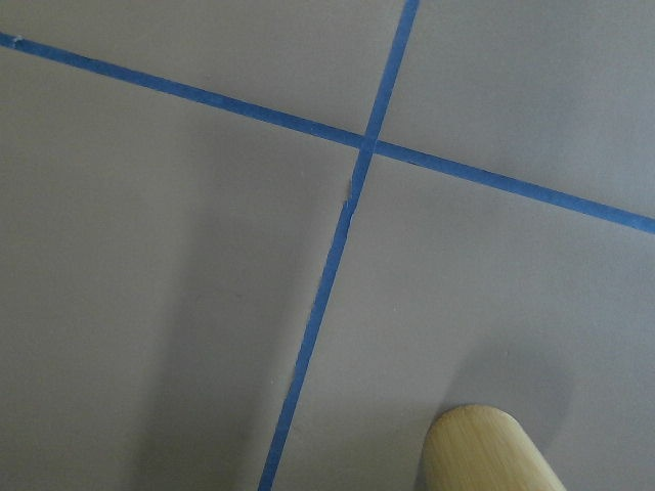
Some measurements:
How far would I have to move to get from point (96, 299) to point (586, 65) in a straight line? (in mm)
408 millimeters
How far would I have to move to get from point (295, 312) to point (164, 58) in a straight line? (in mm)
218 millimeters
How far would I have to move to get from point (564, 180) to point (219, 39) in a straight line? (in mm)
276 millimeters
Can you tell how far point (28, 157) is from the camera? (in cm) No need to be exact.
37 centimeters
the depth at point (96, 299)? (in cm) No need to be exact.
37 centimeters
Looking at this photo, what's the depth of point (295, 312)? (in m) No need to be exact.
0.36 meters
